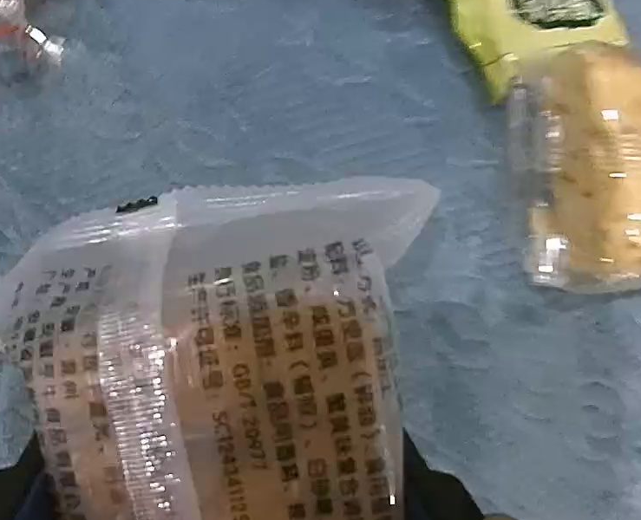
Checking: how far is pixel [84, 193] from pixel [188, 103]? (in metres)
~0.038 meters.
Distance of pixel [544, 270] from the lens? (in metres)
~0.140 meters.
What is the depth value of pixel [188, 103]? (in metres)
~0.140 meters.
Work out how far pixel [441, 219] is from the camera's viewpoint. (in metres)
~0.145 meters.
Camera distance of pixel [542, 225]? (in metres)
~0.139 meters.
